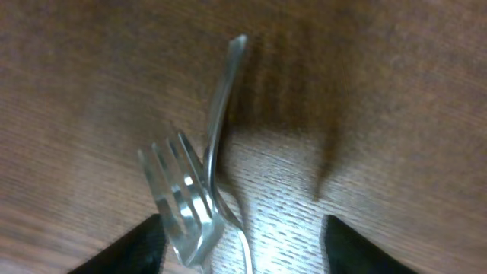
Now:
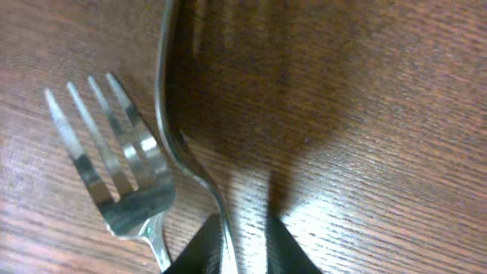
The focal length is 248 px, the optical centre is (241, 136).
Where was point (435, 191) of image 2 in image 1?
[435, 231]
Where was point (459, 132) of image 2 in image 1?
[456, 186]
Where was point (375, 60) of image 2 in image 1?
[392, 131]
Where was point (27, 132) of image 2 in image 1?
[100, 173]
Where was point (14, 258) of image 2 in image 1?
out of view
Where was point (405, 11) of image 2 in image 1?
[417, 96]
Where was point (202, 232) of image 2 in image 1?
on the gripper
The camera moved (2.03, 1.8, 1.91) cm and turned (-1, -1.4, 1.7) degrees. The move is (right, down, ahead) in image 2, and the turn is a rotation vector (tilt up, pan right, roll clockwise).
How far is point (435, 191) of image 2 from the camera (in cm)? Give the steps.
Same point in image 1: (435, 231)
Lens distortion: small
Without the rotation = (435, 231) rotated by (1, 1.4, -1.7) degrees = (446, 222)
Disparity in y = 222 - 191 = 31 px
Pixels from centre = 222 - 136 = 86 px
Depth = (focal length × move down - pixels from centre × move ahead) / disparity = (248 × 1.8 - 86 × 1.91) / 31 = (446.4 - 164.26) / 31 = 282.14 / 31 = 9.1 cm
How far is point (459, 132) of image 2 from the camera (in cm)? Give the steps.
Same point in image 1: (456, 186)
Lens distortion: small
Without the rotation = (456, 186) rotated by (1, 1.4, -1.7) degrees = (467, 176)
Disparity in y = 176 - 132 = 44 px
Pixels from centre = 176 - 136 = 40 px
Depth = (focal length × move down - pixels from centre × move ahead) / disparity = (248 × 1.8 - 40 × 1.91) / 44 = (446.4 - 76.4) / 44 = 370 / 44 = 8.4 cm
